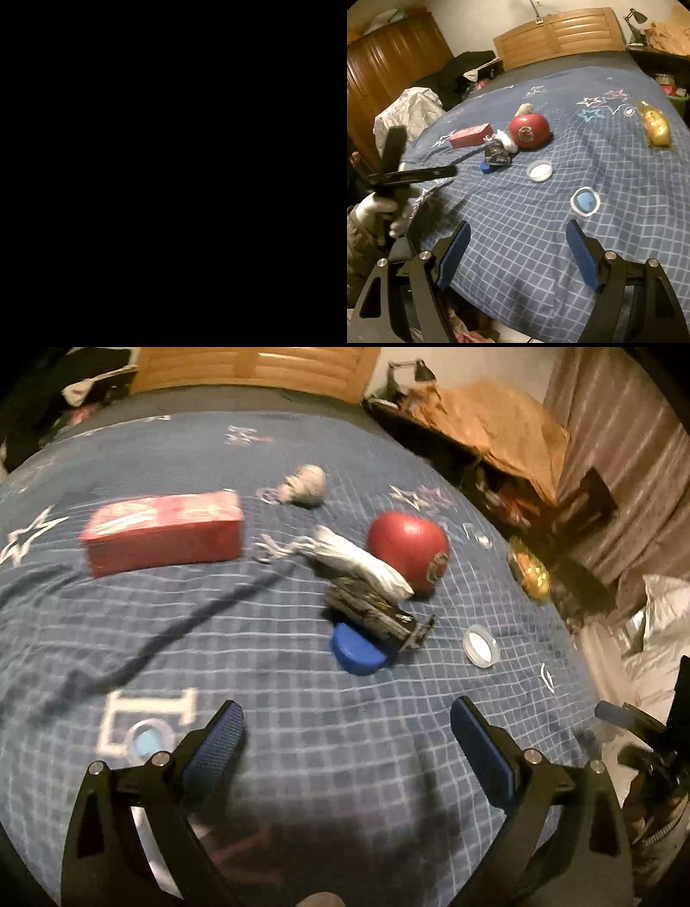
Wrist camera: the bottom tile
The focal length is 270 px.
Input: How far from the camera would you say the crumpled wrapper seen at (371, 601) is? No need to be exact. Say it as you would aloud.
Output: seventeen centimetres
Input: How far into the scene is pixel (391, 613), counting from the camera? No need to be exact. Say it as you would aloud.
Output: seventeen centimetres
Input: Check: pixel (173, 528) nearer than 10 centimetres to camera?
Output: no
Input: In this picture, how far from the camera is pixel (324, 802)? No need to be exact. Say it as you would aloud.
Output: eleven centimetres
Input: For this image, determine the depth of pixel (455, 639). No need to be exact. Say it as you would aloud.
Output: twenty-one centimetres
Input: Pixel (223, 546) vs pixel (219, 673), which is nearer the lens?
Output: pixel (219, 673)
